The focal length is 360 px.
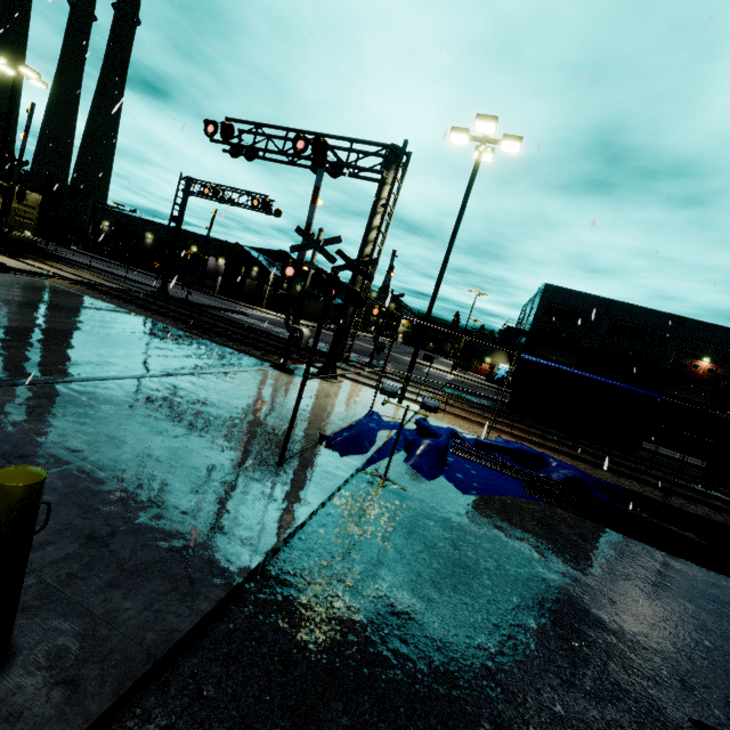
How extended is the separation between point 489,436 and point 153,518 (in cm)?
1177

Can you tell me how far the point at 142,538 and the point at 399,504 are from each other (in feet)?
12.3

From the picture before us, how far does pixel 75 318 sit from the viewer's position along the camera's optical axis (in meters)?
12.5

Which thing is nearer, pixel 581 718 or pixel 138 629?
pixel 138 629

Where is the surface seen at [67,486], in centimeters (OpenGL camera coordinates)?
(-307, -125, -377)

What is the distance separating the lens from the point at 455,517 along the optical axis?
613 cm

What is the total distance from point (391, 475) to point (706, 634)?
4880mm

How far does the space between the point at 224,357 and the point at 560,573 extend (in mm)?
12046

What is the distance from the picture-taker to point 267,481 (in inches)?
200

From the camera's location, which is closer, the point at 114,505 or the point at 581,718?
the point at 581,718

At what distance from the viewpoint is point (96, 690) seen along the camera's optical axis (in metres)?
2.13

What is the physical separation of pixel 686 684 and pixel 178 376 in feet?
31.7

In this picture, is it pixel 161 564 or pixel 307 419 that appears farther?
pixel 307 419

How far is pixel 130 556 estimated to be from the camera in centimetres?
315

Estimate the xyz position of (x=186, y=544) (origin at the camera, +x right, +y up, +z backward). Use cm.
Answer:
(-170, -171, -348)

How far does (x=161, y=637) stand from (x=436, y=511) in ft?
14.6

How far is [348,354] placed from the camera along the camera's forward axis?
47.1 feet

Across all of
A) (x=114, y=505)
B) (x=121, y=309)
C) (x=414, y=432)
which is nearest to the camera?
(x=114, y=505)

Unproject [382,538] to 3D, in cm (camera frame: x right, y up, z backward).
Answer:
(23, -231, -484)

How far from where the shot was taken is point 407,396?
16031 millimetres

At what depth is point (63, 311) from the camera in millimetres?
12898

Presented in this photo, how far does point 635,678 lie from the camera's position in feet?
12.3

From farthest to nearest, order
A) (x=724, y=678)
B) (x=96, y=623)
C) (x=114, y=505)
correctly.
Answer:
(x=724, y=678) → (x=114, y=505) → (x=96, y=623)
